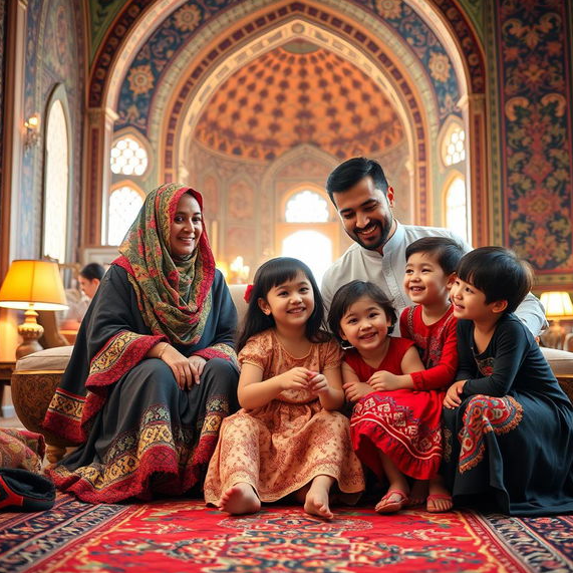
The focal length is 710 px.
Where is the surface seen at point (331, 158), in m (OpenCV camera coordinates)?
(1.01, -2.87, 15.84)

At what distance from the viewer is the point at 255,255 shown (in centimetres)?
1597

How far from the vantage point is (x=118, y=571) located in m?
1.48

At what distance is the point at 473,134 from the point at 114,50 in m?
5.04

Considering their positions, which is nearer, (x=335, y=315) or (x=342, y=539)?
(x=342, y=539)

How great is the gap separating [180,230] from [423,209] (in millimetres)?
9105

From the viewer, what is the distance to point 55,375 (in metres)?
3.26

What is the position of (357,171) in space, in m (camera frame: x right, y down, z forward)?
(0.29, -0.46, 2.85)

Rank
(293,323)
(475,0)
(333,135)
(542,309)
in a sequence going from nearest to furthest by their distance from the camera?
(293,323) < (542,309) < (475,0) < (333,135)

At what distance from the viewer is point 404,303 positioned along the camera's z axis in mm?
3107

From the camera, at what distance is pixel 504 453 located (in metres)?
2.22

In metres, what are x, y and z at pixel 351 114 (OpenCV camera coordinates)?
(1.40, -3.69, 15.26)

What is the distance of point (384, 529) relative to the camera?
196 cm

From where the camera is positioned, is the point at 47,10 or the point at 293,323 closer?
the point at 293,323

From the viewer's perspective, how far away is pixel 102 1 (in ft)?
32.0

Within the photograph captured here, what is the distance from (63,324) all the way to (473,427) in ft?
18.7

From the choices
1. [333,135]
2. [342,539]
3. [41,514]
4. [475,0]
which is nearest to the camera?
[342,539]

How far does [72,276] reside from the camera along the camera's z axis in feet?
29.1

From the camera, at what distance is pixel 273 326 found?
271 cm

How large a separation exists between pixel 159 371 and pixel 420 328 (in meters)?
0.97

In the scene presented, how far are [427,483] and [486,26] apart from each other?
8.29 m

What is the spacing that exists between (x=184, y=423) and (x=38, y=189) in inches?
232

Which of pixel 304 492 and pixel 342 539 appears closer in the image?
pixel 342 539
